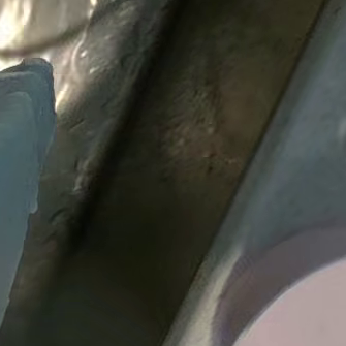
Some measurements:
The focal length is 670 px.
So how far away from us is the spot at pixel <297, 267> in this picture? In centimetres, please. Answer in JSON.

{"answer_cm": 27.0}

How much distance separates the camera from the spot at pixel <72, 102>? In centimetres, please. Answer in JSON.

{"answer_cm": 47.3}

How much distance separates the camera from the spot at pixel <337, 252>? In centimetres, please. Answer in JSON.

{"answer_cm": 27.1}

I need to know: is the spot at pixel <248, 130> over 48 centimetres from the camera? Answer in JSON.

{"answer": false}

